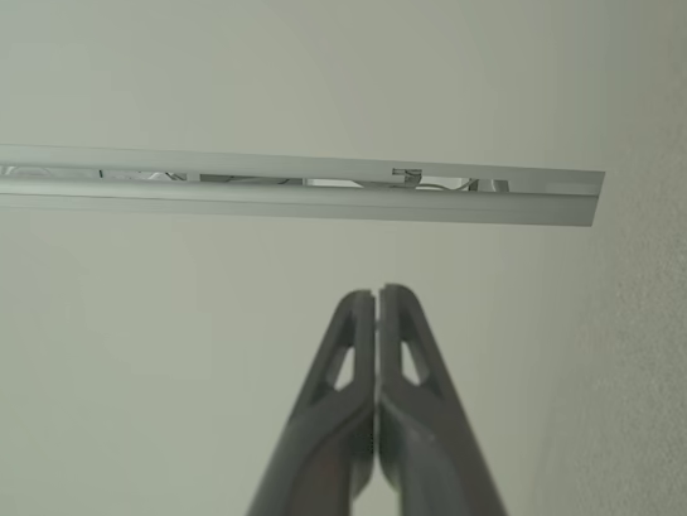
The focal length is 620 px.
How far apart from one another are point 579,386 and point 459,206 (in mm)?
377

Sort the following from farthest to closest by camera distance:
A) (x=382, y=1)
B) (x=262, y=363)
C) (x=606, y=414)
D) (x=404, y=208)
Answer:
(x=262, y=363), (x=404, y=208), (x=382, y=1), (x=606, y=414)

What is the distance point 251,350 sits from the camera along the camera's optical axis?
90.9 cm

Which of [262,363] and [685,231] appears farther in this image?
[262,363]

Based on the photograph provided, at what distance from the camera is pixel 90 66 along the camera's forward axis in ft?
2.354

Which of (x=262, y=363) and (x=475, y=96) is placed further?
(x=262, y=363)

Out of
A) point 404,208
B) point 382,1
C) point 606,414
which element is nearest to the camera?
point 606,414

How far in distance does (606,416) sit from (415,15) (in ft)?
1.537

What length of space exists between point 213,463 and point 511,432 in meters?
0.488

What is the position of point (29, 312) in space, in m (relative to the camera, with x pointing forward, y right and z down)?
(0.900, -0.445, 0.076)

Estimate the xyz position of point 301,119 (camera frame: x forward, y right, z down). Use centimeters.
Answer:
(73.3, -4.9, -16.4)

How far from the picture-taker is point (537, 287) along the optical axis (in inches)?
32.26

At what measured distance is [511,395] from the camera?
92.2cm

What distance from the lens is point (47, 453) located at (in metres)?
1.058

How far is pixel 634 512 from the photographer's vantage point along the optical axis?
318 millimetres

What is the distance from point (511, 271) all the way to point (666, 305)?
51.5 centimetres

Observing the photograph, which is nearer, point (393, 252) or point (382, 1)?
point (382, 1)

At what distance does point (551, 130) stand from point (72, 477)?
37.60 inches

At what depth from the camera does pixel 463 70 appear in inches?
27.04

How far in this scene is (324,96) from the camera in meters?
0.715

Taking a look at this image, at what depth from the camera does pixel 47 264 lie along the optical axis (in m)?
0.855

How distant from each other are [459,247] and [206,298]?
0.352 metres

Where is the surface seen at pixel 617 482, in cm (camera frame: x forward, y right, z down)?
(34.5, 15.4, 12.7)
